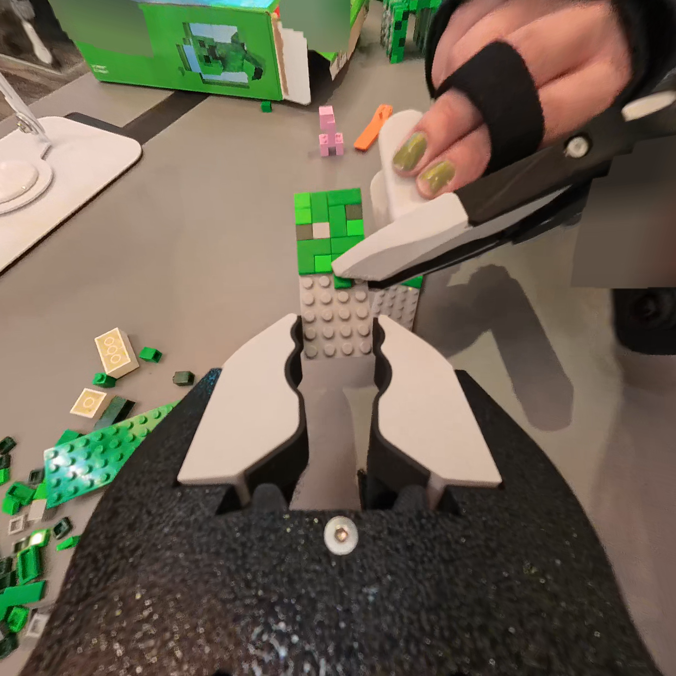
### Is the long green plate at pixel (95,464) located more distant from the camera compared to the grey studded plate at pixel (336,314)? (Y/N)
Y

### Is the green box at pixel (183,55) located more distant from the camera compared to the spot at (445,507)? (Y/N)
Y

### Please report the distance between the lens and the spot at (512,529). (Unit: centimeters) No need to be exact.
5 cm

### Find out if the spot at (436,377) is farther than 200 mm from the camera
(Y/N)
N

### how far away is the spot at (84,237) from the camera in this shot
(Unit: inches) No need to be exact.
10 in

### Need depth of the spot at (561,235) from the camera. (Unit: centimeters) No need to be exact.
25 cm

